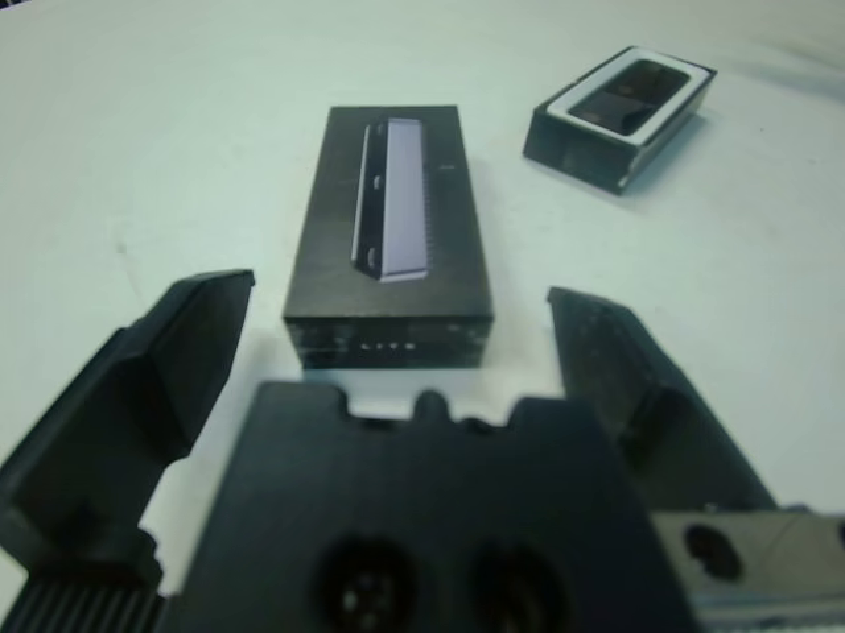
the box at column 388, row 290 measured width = 5 cm
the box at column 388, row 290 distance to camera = 10 cm
